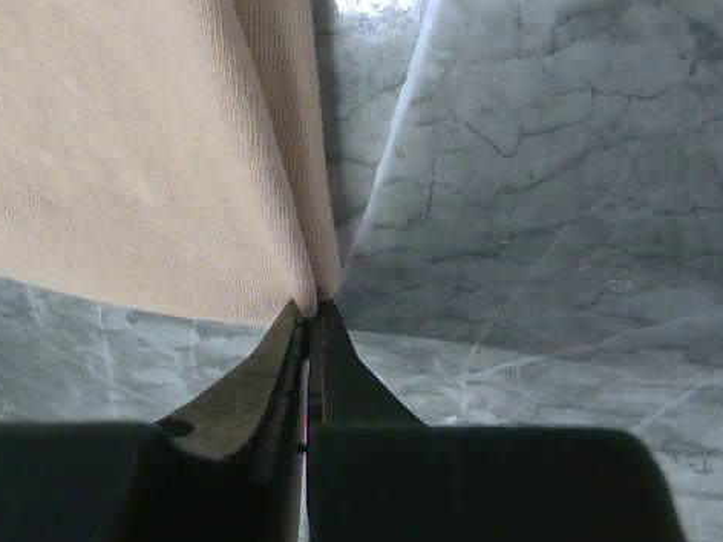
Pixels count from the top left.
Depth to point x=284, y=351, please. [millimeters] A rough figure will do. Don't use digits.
one hundred eight millimetres
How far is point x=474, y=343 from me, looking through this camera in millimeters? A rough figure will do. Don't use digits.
one hundred forty millimetres
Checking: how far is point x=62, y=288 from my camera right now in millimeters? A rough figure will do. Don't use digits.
one hundred sixty-six millimetres
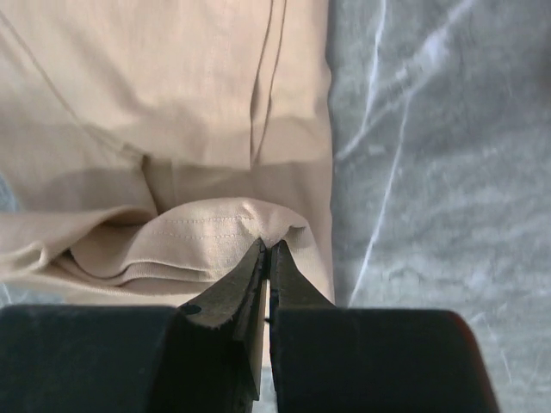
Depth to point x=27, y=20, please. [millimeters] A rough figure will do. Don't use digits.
one hundred eighty-eight millimetres
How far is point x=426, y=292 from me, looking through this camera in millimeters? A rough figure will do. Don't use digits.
two hundred twenty-one millimetres
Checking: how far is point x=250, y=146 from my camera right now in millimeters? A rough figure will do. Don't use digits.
one hundred ninety-two millimetres
